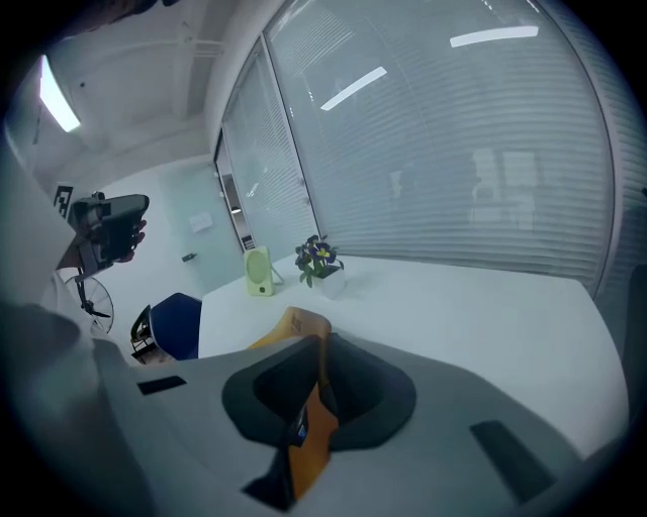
Which lies at the greater depth: the surface at x=347, y=124 or the surface at x=222, y=302?
The surface at x=222, y=302 is further away.
Which lies at the greater depth: the surface at x=275, y=287 or the surface at x=228, y=138?
The surface at x=228, y=138 is further away.
Which lies at the greater depth: the surface at x=244, y=275 or the surface at x=392, y=194?
The surface at x=244, y=275 is further away.
Give me the depth of the surface at x=309, y=280. I need it in centimetres. Roughly is fine.
Roughly 33 centimetres.
Kindly provide the distance between the surface at x=222, y=302 and the surface at x=275, y=287. I need it in centimetres. Roughly is fine.
I'd say 23 centimetres.
